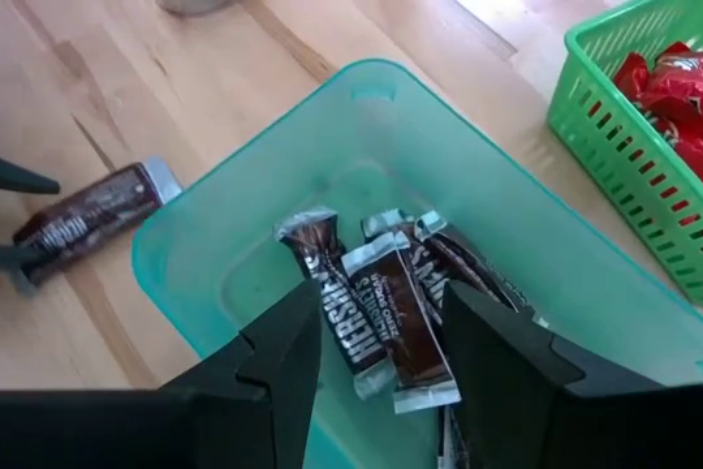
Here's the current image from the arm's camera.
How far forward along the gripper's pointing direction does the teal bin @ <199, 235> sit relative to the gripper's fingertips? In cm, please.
6.3 centimetres along the approach axis.
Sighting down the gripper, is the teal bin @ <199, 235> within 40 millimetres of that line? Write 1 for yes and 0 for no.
0
